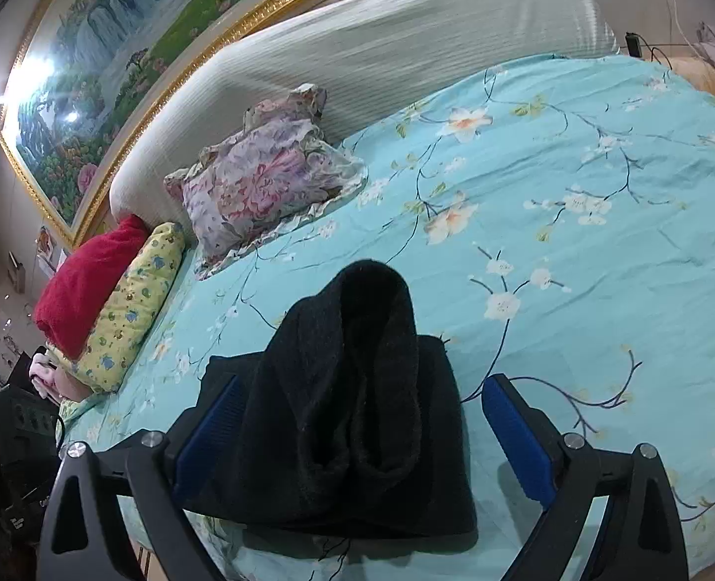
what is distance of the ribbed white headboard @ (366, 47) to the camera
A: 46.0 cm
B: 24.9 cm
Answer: A
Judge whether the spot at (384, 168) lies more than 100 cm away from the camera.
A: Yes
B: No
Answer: B
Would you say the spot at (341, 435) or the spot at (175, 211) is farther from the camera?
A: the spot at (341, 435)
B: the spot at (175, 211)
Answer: B
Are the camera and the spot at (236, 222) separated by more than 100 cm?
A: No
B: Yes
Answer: A
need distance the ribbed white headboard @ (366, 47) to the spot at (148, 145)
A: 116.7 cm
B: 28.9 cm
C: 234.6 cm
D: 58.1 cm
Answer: D
